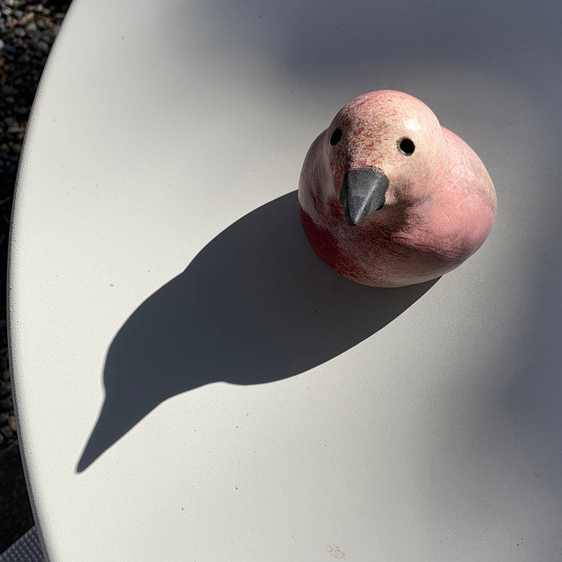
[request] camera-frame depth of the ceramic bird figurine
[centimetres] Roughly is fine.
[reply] 40 cm
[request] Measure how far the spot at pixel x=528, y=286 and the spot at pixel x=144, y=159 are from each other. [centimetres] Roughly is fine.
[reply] 23 cm
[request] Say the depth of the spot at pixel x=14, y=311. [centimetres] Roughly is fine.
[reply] 51 cm
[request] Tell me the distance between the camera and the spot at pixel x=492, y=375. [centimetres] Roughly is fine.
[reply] 51 cm
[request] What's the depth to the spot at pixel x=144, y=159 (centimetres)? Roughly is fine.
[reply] 54 cm
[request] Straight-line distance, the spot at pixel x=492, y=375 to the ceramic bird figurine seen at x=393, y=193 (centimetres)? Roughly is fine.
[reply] 16 cm
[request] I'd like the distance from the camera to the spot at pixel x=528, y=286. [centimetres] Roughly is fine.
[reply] 52 cm
